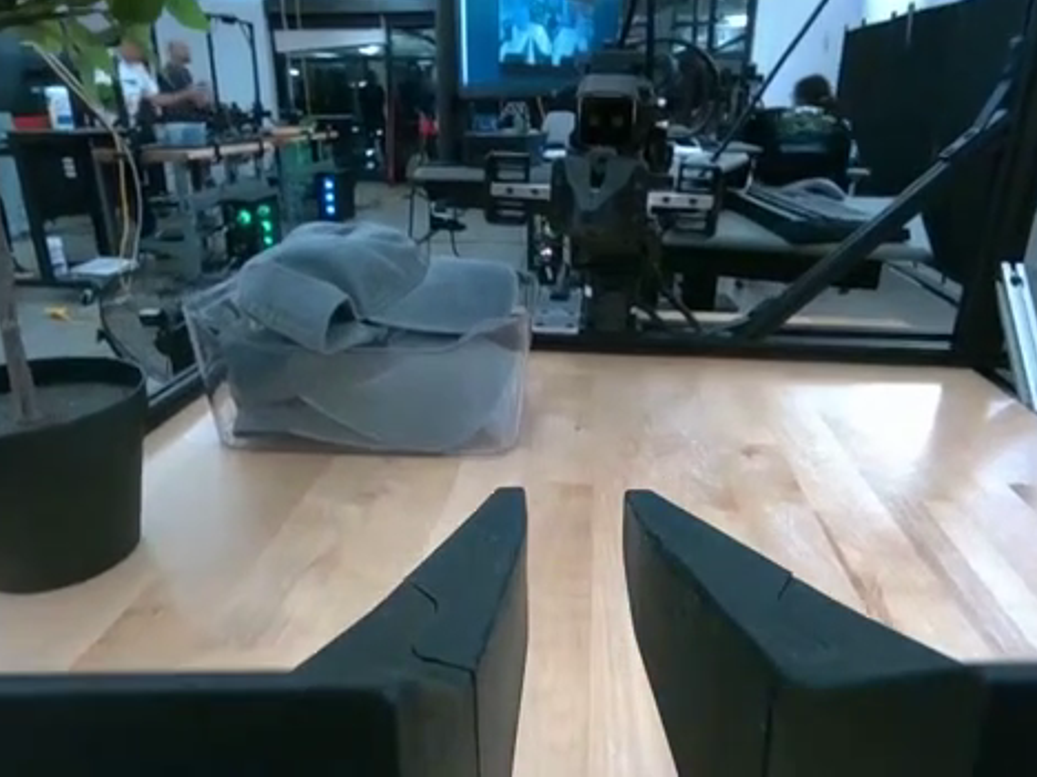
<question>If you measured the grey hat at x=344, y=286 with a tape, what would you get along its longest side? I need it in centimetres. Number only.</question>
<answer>21.1</answer>
